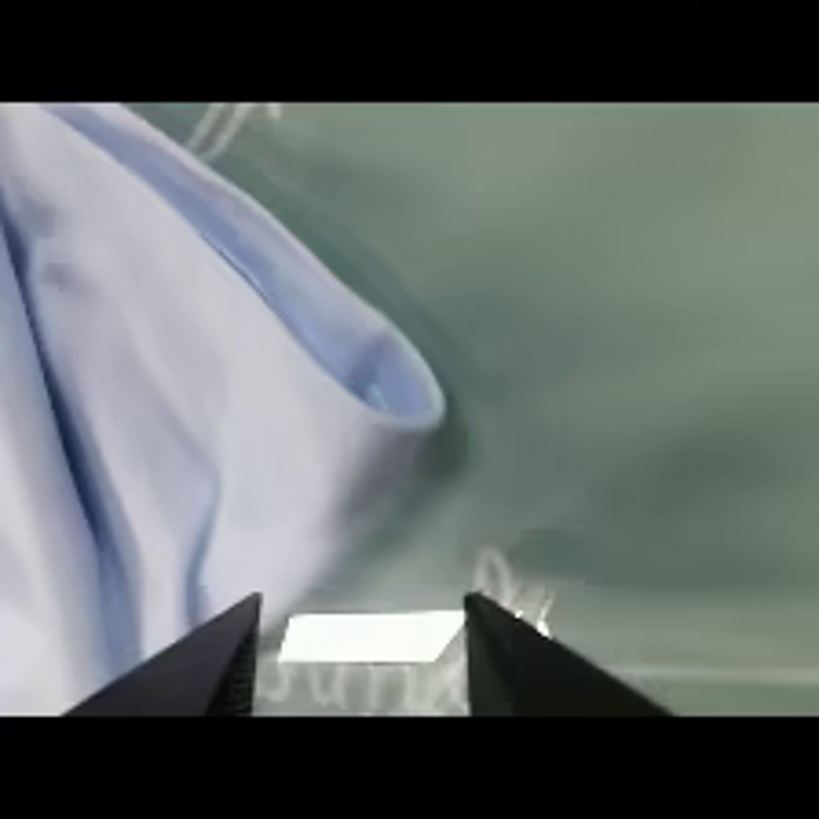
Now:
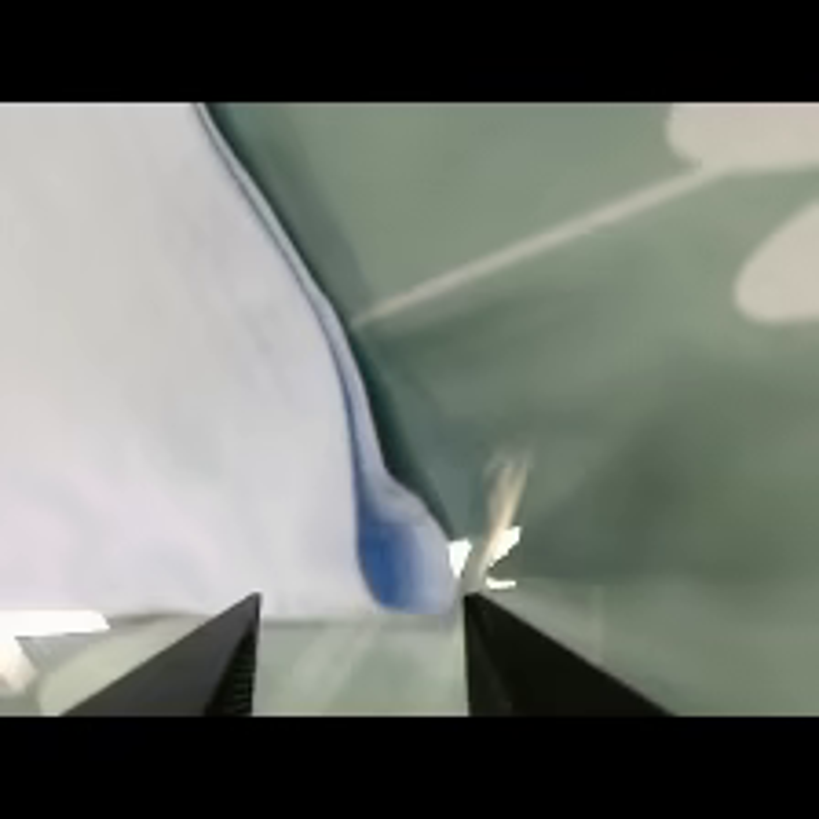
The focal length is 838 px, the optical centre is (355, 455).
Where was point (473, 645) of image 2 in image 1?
on the gripper
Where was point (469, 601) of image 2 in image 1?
on the gripper
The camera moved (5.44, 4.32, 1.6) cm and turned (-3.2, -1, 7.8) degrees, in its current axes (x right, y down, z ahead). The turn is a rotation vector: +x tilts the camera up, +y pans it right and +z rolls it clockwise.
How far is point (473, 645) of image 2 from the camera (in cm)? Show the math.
Same point in image 1: it moves with the camera, so can't triangulate
Depth by eye ≈ 18.3 cm
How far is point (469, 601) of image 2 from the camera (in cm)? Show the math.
Same point in image 1: it moves with the camera, so can't triangulate
Depth by eye ≈ 19.1 cm
